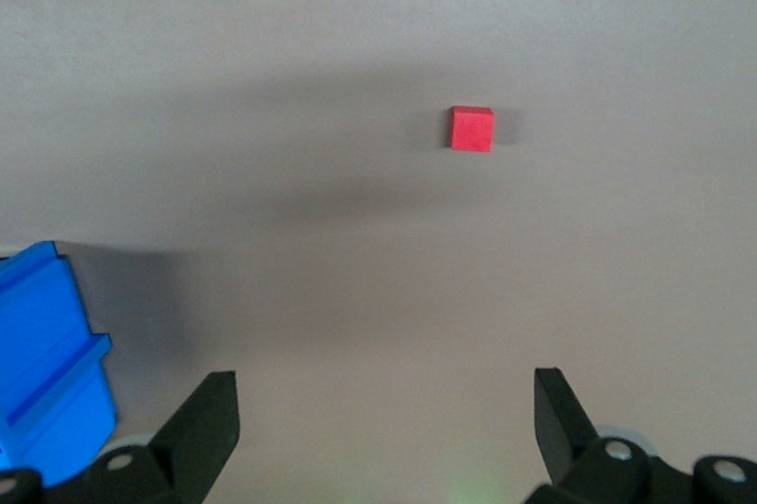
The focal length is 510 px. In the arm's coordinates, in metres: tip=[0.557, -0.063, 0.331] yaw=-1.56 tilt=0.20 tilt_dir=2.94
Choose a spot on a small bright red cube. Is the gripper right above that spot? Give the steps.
Small bright red cube: at (473, 123)
Where the gripper would land: (419, 146)
Offset right in the picture ≈ 0.049 m
Offset up in the picture ≈ 0.028 m
Picture right, in the arm's axes = (cos(yaw), sin(yaw)) = (cos(-1.56), sin(-1.56)) = (0.011, -1.000)
Picture up, in the arm's axes = (-sin(yaw), cos(yaw)) = (1.000, 0.011)
Move = offset right × picture right + offset up × picture up = 0.049 × (0.011, -1.000) + 0.028 × (1.000, 0.011) = (0.029, -0.049) m
Target = tip + move = (0.557, -0.063) + (0.029, -0.049) = (0.586, -0.112) m
Distance to move = √(0.029² + (-0.049)²) = 0.057 m
Lined up (within 0.02 m)? 0.057 ≥ 0.02, so no
